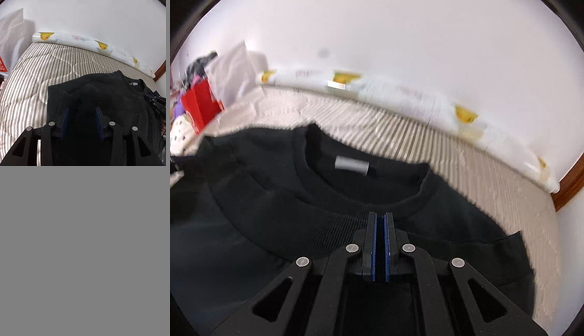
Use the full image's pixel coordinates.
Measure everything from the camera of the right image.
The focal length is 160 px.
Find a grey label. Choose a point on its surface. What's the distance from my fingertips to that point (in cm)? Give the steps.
Where the fingertips would meet: pixel (382, 217), depth ≈ 12.9 cm
Grey label: pixel (351, 165), depth ≈ 18.0 cm
Forward = object depth - fingertip depth = 18.0 - 12.9 = 5.1 cm
Right of the fingertips ≈ -3.4 cm
Down from the fingertips ≈ -4.5 cm
Total distance = √(forward² + right² + down²) = √(5.1² + (-3.4)² + (-4.5)²) = 7.6 cm
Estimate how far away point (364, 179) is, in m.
0.179
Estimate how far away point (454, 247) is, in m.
0.134
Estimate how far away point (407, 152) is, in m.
0.226
